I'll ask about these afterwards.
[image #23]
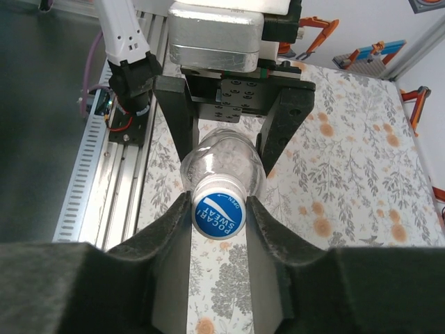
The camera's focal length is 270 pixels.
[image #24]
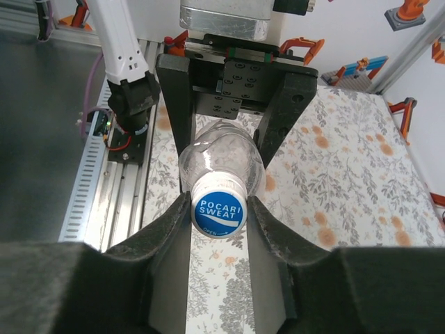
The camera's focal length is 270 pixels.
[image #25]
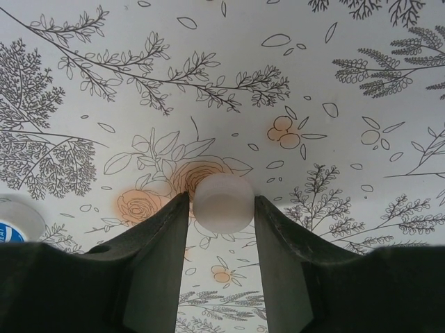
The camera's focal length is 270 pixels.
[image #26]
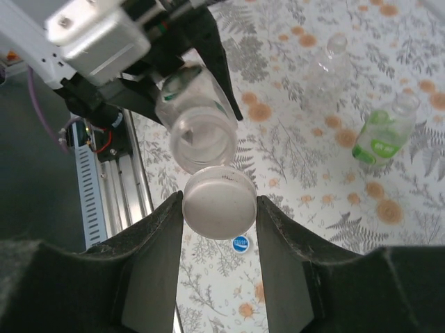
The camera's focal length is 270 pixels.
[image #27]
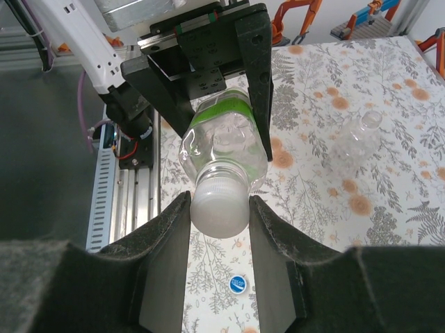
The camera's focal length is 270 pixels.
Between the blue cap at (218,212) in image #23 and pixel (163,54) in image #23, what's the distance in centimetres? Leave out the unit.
65.2
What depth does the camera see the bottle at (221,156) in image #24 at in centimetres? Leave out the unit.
17.5
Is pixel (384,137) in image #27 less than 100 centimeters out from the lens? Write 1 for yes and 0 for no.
1
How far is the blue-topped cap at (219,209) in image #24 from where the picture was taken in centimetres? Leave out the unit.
13.5
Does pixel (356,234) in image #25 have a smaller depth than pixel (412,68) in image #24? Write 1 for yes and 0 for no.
1
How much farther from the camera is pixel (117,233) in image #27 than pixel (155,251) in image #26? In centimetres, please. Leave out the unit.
41.6
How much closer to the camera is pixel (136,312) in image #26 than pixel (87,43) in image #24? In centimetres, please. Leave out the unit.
65.4
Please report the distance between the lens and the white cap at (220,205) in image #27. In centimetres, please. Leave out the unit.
13.5
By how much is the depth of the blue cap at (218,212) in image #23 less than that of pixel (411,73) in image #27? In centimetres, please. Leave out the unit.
56.4
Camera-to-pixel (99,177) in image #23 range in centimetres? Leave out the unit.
52.4
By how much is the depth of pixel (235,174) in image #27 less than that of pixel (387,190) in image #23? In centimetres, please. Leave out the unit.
51.6
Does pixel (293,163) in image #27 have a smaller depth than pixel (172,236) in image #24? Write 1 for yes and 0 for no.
0
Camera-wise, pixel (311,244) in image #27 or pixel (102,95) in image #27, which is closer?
pixel (311,244) in image #27
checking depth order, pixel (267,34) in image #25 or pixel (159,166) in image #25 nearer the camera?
pixel (267,34) in image #25
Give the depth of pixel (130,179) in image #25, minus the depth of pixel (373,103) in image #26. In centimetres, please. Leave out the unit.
-38.1
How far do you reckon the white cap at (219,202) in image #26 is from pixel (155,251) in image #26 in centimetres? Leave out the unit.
5.7
